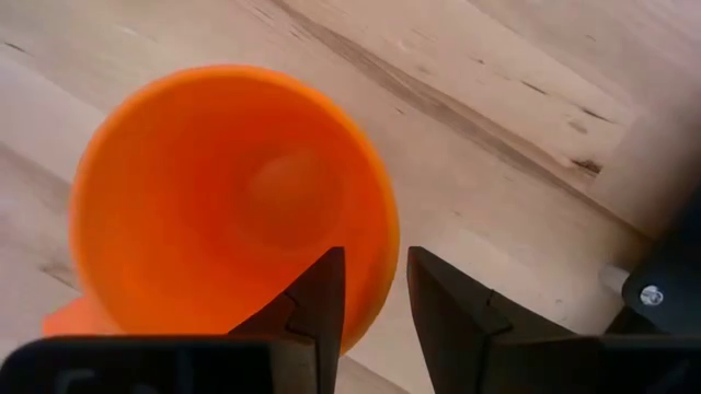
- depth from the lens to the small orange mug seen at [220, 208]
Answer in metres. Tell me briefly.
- Maybe 0.167 m.
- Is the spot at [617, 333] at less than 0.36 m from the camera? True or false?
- True.
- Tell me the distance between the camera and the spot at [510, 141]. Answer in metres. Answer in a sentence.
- I'd estimate 0.180 m.
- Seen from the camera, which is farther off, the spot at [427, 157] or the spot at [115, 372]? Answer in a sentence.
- That would be the spot at [427, 157].
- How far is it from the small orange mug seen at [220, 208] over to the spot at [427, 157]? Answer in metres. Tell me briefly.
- About 0.105 m, straight-line.
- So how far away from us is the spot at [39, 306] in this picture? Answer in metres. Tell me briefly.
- Roughly 0.191 m from the viewpoint.
